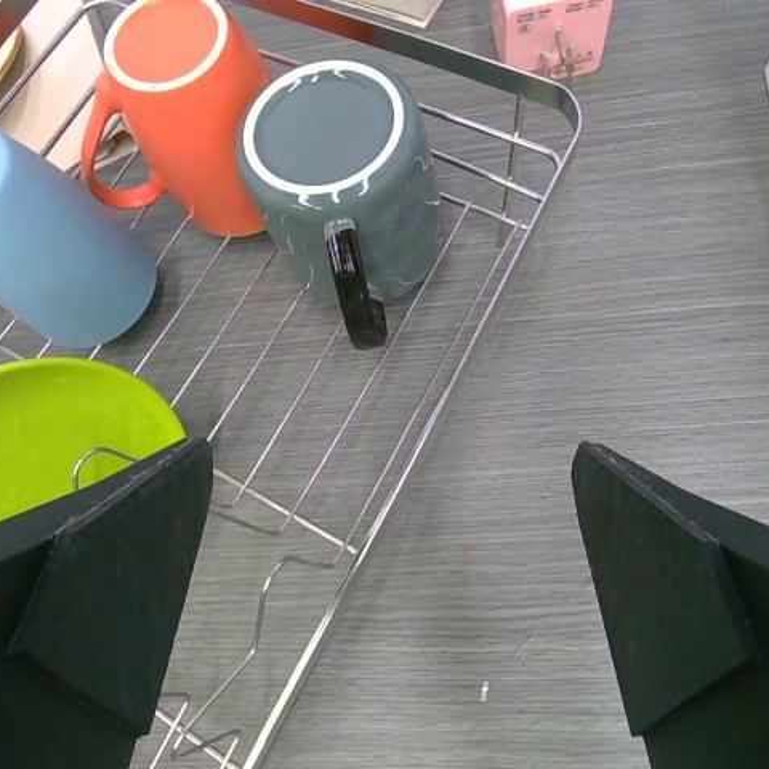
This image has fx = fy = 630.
Input: From the viewpoint of the camera, is the dark grey mug seen at (337, 167) to the right or left of the light blue mug seen at (20, 228)?
Output: right
Input: Is the orange mug seen at (183, 76) located at a straight-line distance greater than 14 centimeters from the gripper's fingertips? Reply YES or NO.
Output: YES
Input: quick one: in the image, would the orange mug seen at (183, 76) go down or up to get to the light blue mug seen at (20, 228)?
Output: down
Input: After the gripper moves 20 centimeters in its pointing direction, are the fingertips short of the point level with the light blue mug seen at (20, 228)? Reply YES or NO.
Output: NO
